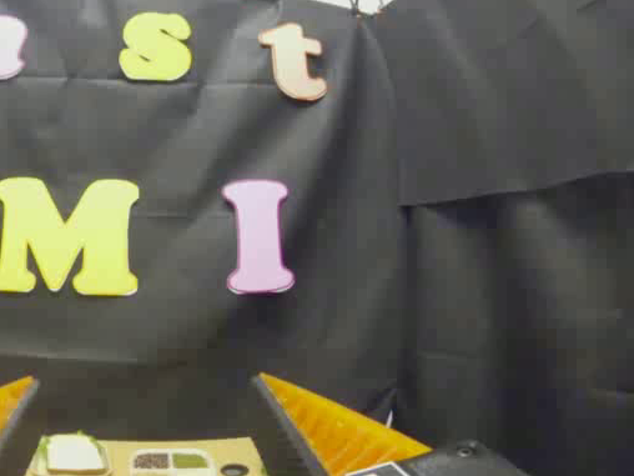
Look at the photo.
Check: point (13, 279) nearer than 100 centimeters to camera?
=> Yes
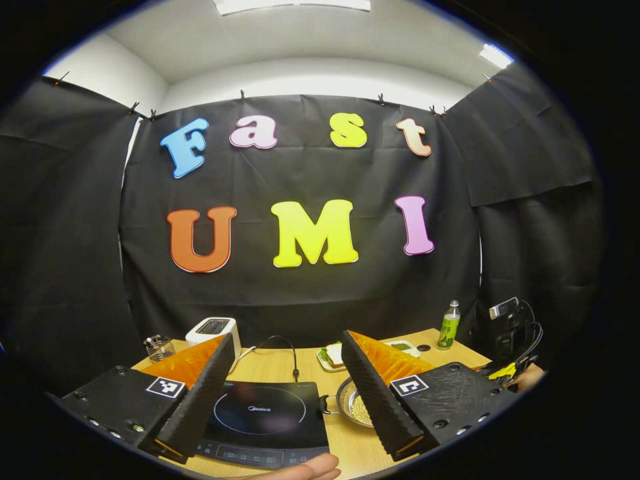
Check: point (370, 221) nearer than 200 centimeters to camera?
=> Yes
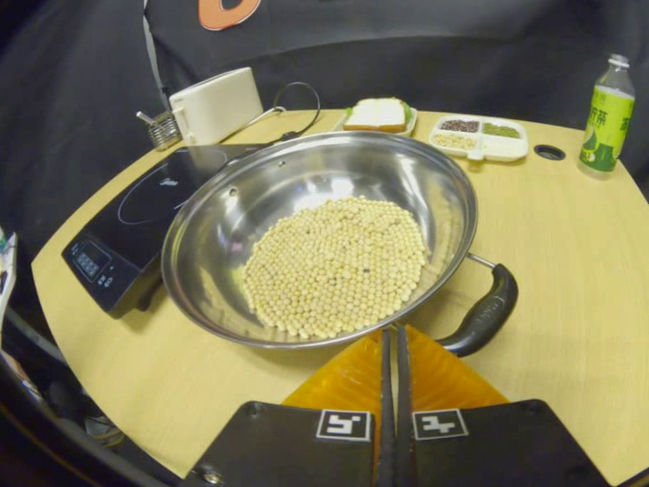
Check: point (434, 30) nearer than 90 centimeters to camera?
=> Yes
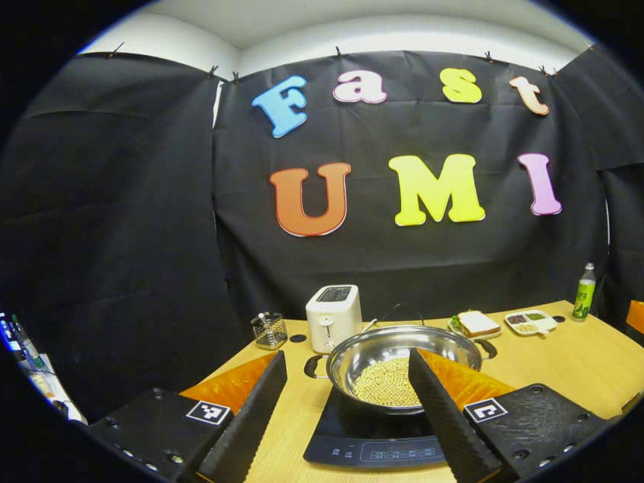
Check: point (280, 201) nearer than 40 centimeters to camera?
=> No
